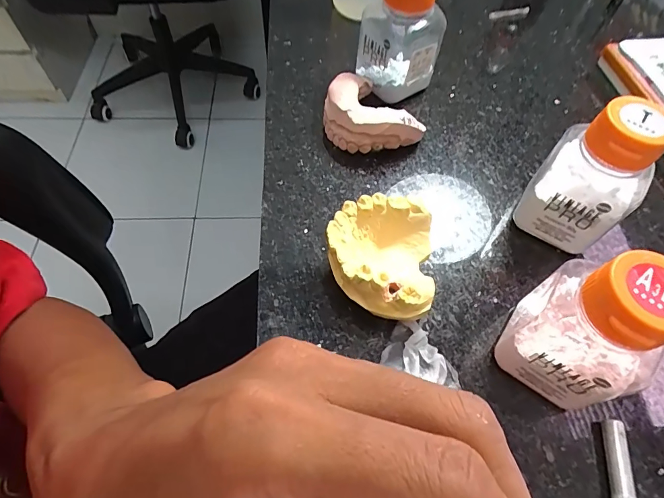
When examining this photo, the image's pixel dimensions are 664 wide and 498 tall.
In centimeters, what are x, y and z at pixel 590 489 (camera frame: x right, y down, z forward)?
(10.4, 9.6, 15.9)

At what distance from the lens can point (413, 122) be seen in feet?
0.762

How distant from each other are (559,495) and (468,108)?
0.727 ft

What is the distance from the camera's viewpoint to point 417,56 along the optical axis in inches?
9.48

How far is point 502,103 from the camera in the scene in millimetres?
272

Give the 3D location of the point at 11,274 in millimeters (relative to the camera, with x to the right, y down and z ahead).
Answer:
(-221, 17, 274)

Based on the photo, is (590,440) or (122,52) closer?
(590,440)

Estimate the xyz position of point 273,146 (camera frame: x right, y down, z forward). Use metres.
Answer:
(-0.036, -0.063, 0.244)

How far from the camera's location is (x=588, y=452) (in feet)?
0.546

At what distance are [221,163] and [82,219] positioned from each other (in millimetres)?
916

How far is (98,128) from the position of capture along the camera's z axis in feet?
4.818

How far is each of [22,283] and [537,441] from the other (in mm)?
323

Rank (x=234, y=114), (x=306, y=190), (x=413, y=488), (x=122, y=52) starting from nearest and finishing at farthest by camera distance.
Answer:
(x=413, y=488) → (x=306, y=190) → (x=234, y=114) → (x=122, y=52)

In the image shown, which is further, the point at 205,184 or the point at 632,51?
the point at 205,184

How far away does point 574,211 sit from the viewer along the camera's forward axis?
0.191m

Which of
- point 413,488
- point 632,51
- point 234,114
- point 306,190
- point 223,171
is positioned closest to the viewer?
point 413,488

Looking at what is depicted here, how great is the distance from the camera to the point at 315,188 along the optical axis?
0.751 ft

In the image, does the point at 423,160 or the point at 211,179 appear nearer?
the point at 423,160

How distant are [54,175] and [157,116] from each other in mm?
1242

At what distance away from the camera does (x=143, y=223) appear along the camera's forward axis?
48.52 inches

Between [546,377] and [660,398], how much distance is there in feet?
0.210

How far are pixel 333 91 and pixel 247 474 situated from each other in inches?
8.37

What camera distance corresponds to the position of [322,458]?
0.254 feet
